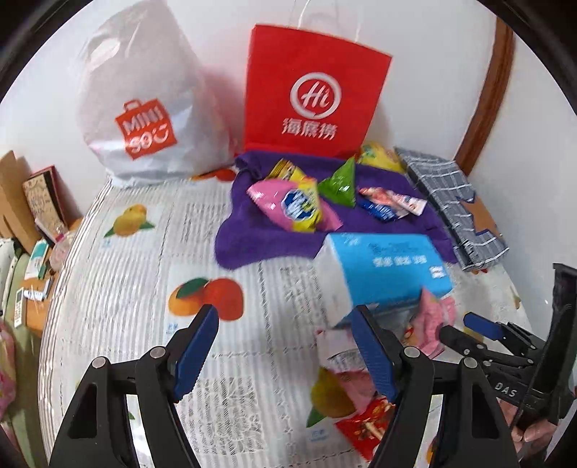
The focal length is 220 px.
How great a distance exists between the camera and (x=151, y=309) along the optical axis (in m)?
0.199

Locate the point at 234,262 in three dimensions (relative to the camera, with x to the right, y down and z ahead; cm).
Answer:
(-5.6, 1.5, 24.5)

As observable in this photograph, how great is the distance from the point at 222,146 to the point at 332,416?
1.345 feet

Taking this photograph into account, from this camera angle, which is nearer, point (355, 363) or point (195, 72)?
point (355, 363)

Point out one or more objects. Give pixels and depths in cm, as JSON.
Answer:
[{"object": "blue box", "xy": [390, 270], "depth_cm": 20.4}]

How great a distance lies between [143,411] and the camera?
0.041m

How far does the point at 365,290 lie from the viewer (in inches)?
7.39

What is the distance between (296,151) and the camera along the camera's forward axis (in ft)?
1.235

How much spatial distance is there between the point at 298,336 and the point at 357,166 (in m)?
0.342

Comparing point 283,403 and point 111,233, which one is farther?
point 111,233

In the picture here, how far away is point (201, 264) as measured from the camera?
0.802 feet

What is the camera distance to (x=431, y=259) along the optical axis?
0.225m

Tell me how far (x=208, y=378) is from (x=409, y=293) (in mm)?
209

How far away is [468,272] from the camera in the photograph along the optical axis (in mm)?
307

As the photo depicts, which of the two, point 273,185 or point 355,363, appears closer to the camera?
point 355,363

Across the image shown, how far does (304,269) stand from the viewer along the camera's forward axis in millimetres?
262

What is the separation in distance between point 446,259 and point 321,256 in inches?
9.72

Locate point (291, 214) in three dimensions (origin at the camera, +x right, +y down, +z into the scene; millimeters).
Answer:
(8, -41, 251)
